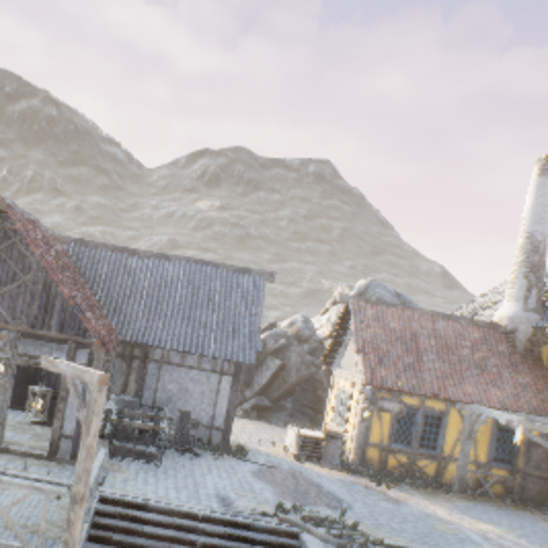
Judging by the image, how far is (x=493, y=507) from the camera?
843 inches

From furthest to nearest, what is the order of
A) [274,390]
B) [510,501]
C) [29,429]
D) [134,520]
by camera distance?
[274,390]
[510,501]
[29,429]
[134,520]

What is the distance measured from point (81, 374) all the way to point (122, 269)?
12.4 metres

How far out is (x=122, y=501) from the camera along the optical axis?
530 inches

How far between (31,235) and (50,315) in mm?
1976

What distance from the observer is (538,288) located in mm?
25508

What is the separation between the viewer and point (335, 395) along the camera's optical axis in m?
25.3

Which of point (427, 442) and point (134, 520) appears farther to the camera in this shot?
point (427, 442)

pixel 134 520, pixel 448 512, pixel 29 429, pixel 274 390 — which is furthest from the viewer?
pixel 274 390

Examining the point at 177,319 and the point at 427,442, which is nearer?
the point at 177,319

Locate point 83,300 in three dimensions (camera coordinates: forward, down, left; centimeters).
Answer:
(1632, 73, 497)

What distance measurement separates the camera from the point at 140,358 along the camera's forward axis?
20.9m

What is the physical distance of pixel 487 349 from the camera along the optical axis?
2470 cm

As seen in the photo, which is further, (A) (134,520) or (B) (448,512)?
(B) (448,512)

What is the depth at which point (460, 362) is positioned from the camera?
24.0 meters

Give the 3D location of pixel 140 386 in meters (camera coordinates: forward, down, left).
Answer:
(20.81, 3.72, 4.41)

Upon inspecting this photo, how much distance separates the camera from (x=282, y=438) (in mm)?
26234

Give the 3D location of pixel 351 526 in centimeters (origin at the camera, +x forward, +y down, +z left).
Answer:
(1469, 554, -158)

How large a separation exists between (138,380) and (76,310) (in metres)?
6.75

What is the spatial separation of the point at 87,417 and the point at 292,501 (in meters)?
8.39

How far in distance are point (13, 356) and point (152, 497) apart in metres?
4.76

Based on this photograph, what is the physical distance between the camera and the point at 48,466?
14669mm

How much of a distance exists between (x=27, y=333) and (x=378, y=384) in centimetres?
1177
